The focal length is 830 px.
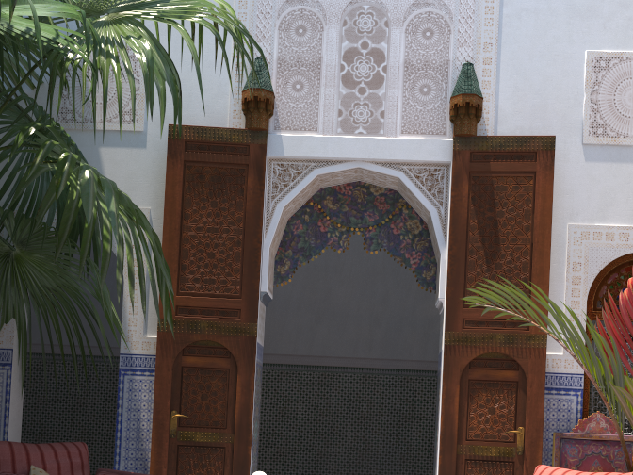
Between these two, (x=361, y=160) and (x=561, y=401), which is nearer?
(x=561, y=401)

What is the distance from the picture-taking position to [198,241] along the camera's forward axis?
4901mm

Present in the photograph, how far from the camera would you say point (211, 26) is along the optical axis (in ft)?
12.6

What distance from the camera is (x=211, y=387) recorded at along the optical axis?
15.5 ft

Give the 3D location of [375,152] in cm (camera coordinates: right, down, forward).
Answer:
(35, -48, 504)

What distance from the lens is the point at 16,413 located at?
16.2ft

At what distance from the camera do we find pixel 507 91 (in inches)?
201

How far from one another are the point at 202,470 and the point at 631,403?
2413mm

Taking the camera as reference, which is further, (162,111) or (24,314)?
(24,314)

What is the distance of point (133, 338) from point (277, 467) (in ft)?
9.69

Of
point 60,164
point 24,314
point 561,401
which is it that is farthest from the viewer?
point 24,314

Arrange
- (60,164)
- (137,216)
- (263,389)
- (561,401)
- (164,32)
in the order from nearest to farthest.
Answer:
(60,164), (137,216), (561,401), (164,32), (263,389)

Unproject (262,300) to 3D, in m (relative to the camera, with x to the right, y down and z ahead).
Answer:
(-0.32, 0.37, 4.92)

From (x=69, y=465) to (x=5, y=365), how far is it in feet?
4.44

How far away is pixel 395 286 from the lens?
25.1 ft

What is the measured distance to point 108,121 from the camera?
17.1 feet

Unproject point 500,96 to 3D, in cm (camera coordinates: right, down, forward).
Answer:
(108, -80, 509)

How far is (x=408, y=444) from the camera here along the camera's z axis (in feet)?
24.0

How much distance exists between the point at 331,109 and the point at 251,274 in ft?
3.59

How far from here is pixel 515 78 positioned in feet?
16.8

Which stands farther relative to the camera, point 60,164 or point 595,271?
point 595,271

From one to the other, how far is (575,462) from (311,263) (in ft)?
12.4

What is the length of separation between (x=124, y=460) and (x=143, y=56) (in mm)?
2325
